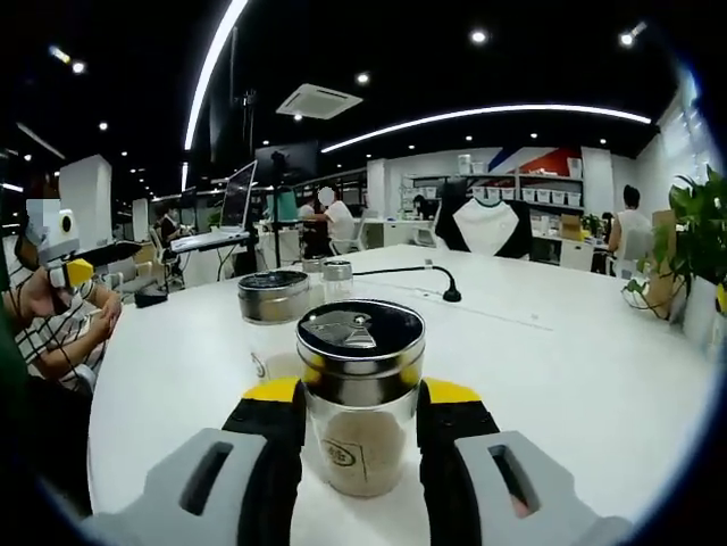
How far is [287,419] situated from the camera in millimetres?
68

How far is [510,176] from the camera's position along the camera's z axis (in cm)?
387.4

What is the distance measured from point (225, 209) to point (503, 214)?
1227mm

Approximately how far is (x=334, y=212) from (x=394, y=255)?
171.3 cm

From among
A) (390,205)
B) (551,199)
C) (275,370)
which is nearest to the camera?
(275,370)

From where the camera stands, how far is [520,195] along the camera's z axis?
370.8 cm

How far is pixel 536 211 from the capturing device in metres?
3.503

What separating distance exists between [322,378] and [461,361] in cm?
22.4

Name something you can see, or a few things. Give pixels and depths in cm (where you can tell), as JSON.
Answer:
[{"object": "glass seasoning bottle", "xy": [360, 438]}, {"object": "wide lid", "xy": [273, 296], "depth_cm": 14.4}, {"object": "steel flip lid", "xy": [360, 336], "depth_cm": 8.9}, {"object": "white table", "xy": [545, 364], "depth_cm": 21.1}]

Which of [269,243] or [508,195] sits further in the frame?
[508,195]

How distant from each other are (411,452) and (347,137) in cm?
521.3

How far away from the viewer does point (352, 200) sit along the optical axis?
19.147 feet

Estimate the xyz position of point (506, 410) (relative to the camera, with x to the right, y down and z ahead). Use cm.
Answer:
(13.2, 12.6, 16.3)

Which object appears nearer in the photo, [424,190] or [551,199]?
[551,199]

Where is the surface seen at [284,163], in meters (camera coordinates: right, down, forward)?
(-0.668, -0.952, 1.869)

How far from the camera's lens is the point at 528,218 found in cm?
86.5

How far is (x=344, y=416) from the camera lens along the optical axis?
82 millimetres

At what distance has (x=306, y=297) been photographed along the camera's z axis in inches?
6.24
